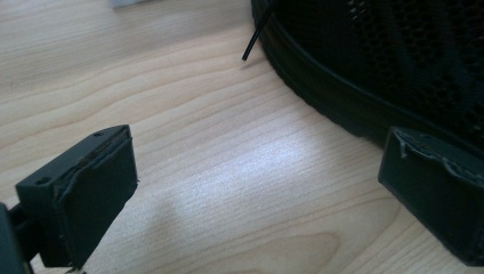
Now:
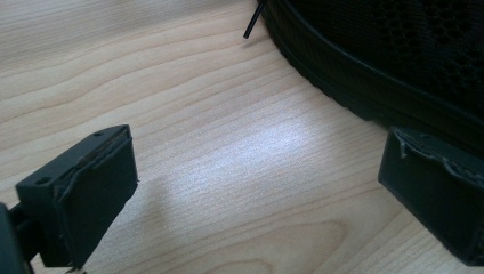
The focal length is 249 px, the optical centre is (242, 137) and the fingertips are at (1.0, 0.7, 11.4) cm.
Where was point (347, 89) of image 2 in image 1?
[339, 108]
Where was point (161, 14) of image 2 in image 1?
[165, 38]
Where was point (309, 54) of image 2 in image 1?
[303, 75]
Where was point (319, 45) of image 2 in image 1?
[311, 67]
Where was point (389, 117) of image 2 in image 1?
[378, 134]
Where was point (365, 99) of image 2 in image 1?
[356, 117]
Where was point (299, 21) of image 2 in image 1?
[293, 45]
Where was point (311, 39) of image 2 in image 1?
[304, 62]
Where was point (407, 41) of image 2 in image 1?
[390, 66]
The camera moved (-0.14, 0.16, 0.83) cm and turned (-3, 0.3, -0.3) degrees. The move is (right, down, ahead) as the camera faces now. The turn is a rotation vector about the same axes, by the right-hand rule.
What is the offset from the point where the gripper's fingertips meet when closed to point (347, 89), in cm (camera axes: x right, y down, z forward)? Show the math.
In image 1: (339, 108)
Lens distortion: small
Without the rotation = (339, 108) rotated by (3, -0.3, 0.3) degrees = (338, 95)
Parallax in x = 338 - 347 = -9 px, too small to triangulate
Depth by eye ≈ 12.5 cm
Right of the camera = (x - centre x) × depth / focal length = (347 - 242) × 12.5 / 249 = 5.3 cm
Down from the camera = (y - centre y) × depth / focal length = (89 - 137) × 12.5 / 249 = -2.4 cm
Offset = (right, down, depth) - fingertips = (5.3, -2.4, 12.5) - (1.0, 0.7, 11.4) = (4.3, -3.1, 1.1) cm
Would the fingertips close on that exact spot? no
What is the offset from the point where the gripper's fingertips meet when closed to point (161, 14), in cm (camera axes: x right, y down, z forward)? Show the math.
In image 1: (165, 38)
Lens distortion: small
Without the rotation = (165, 38) rotated by (3, -0.3, 0.3) degrees = (162, 22)
Parallax in y = 22 - 14 = 8 px, too small to triangulate
Depth by eye ≈ 15.7 cm
Right of the camera = (x - centre x) × depth / focal length = (161 - 242) × 15.7 / 249 = -5.1 cm
Down from the camera = (y - centre y) × depth / focal length = (14 - 137) × 15.7 / 249 = -7.8 cm
Offset = (right, down, depth) - fingertips = (-5.1, -7.8, 15.7) - (1.0, 0.7, 11.4) = (-6.1, -8.5, 4.3) cm
Would the fingertips close on that exact spot? no
